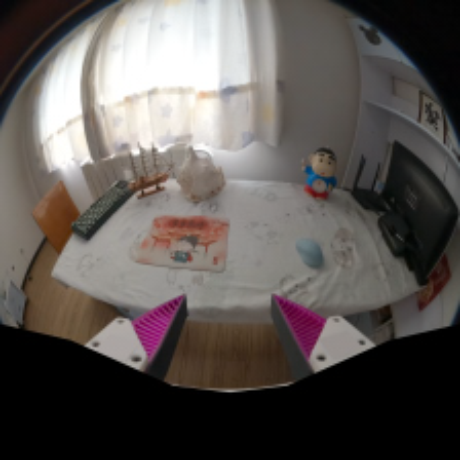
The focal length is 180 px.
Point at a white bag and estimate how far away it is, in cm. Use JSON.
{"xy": [200, 175], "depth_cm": 62.0}
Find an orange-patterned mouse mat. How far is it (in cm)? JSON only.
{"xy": [185, 243], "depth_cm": 51.8}
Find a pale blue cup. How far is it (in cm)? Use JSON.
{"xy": [311, 251], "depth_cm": 46.0}
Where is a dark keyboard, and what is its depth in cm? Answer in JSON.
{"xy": [99, 210], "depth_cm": 56.7}
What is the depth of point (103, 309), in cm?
99.0
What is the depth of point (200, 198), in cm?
66.5
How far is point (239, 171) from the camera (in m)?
1.006
